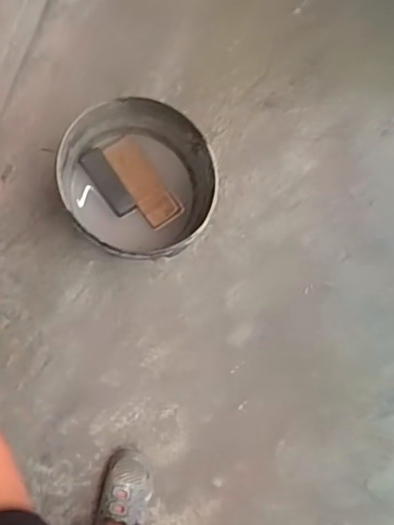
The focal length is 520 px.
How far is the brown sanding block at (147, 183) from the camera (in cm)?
121.9
